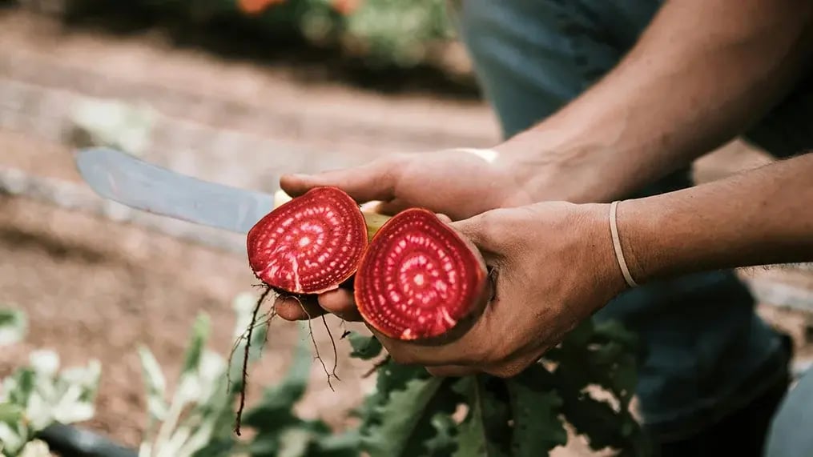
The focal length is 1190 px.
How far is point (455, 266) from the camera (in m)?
0.57
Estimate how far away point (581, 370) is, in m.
0.73
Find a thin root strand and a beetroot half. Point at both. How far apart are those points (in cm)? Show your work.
Thin root strand: at (246, 359), depth ≈ 64.4 cm
Beetroot half: at (420, 278), depth ≈ 57.6 cm
Gap in the image plane ≈ 10.5 cm
Depth gap = 64.4 - 57.6 = 6.8 cm
Straight-line distance = √(gap in the image plane² + depth gap²) = √(10.5² + 6.8²) = 12.5 cm
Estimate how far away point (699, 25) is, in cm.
70.9
